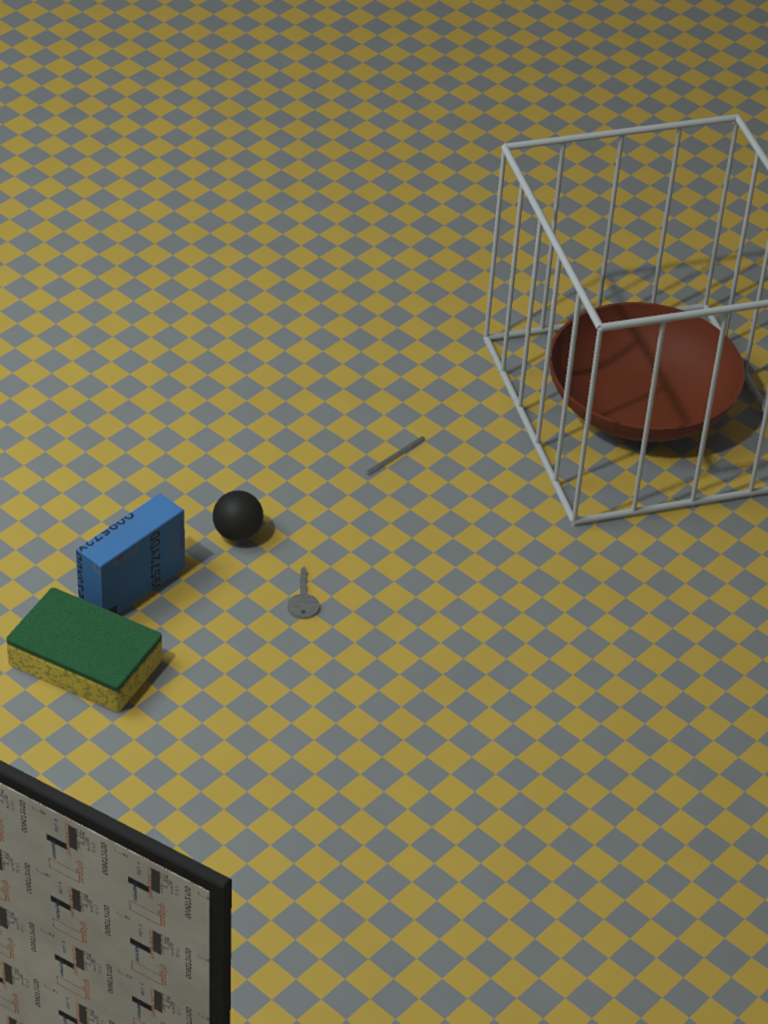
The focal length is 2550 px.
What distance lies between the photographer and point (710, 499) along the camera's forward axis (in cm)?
218.7

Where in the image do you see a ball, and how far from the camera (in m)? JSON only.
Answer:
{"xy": [238, 516], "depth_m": 2.101}

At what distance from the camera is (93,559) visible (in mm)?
2012

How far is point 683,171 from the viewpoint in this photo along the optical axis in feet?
8.347

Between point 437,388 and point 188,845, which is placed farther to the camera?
point 437,388

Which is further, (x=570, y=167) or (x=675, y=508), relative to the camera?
(x=570, y=167)

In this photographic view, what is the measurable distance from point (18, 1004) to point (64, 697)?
0.485 m

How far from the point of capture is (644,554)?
214.3 cm

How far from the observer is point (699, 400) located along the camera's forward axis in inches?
89.72

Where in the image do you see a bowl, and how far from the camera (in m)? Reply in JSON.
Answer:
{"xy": [635, 372], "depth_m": 2.308}

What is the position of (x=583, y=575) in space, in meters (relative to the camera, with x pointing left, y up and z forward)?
(-0.166, -0.053, 2.121)

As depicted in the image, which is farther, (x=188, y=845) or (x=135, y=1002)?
(x=188, y=845)

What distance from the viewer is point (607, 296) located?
2.393 metres

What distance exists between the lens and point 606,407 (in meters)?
2.271

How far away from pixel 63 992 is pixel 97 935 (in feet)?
0.259

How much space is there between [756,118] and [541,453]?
1.924 feet

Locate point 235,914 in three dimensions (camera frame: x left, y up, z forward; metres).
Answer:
(0.108, -0.292, 1.850)

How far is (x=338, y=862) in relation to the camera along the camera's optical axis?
74.37 inches

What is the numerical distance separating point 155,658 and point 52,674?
0.082 meters
